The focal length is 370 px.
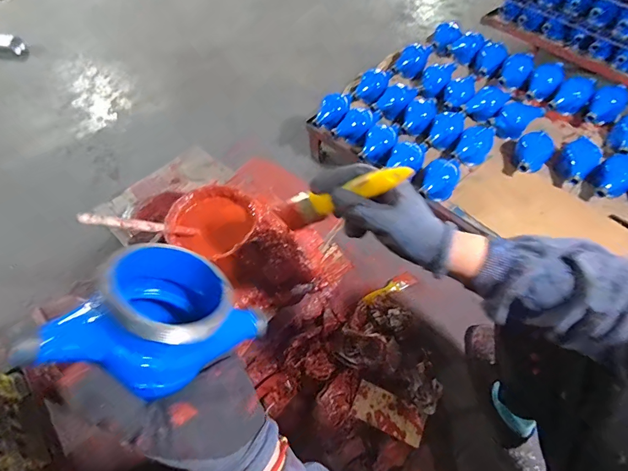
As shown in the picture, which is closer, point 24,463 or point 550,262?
point 550,262

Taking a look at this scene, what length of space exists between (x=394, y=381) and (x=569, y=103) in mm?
1041

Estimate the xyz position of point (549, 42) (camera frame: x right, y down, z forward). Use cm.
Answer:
(92.1, -75.5, 143.6)

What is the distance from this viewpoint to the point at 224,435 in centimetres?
24.1

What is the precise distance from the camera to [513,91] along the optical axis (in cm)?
125.4

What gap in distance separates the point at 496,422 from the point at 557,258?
0.619 meters

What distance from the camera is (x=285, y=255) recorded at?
61.2 centimetres

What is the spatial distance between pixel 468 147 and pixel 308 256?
2.207 feet

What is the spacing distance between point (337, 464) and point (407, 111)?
3.098 feet

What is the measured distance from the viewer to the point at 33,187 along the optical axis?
1471 millimetres

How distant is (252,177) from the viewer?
0.822 m

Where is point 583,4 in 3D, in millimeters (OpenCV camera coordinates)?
(934, -804, 1275)

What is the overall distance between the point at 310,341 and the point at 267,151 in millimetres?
805

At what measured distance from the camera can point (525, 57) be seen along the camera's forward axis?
1.222m

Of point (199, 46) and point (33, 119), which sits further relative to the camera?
point (199, 46)

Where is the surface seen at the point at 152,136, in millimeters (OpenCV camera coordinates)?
(-728, -448, 1653)

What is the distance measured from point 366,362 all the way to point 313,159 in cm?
72.9

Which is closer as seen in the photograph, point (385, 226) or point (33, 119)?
point (385, 226)

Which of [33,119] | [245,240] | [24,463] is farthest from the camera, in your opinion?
[33,119]

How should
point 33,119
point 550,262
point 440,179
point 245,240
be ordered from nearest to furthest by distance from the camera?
point 550,262 → point 245,240 → point 440,179 → point 33,119

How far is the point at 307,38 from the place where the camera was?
1.796 m

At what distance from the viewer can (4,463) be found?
62.5 cm

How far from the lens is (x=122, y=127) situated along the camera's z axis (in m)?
1.575
